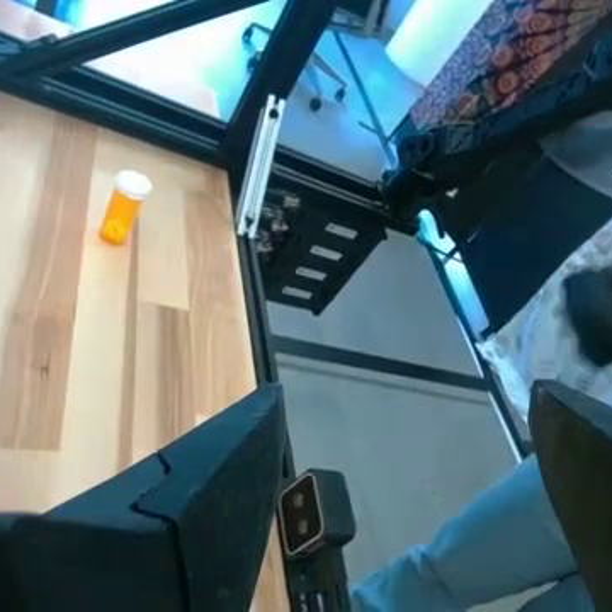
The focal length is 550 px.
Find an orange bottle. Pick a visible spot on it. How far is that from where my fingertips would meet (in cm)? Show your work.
Where the fingertips would meet: at (406, 407), depth ≈ 11.0 cm
Orange bottle: at (133, 184), depth ≈ 43.9 cm
Ahead = object depth − fingertip depth = 43.9 − 11.0 = 32.9 cm
Right of the fingertips ≈ -18.8 cm
Down from the fingertips ≈ -12.1 cm
Total distance = √(ahead² + right² + down²) = √(32.9² + (-18.8)² + (-12.1)²) = 39.8 cm
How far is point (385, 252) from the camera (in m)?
2.442
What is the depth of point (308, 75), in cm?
311.0
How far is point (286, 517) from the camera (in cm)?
37.0
